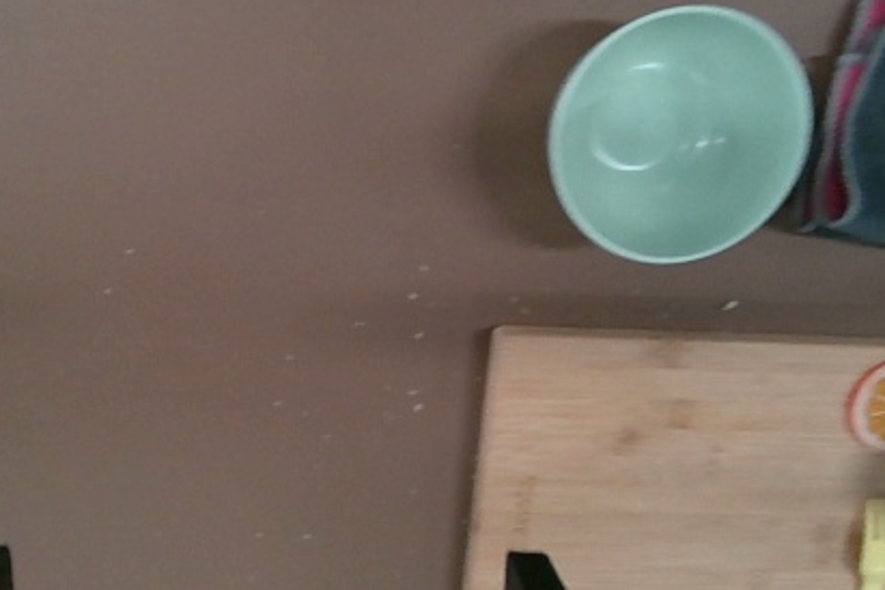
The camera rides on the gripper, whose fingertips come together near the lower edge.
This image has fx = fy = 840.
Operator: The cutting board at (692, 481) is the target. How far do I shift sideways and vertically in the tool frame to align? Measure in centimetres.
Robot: 23.1cm to the right, 10.2cm down
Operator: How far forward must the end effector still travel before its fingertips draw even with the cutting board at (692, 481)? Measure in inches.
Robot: approx. 12.2in
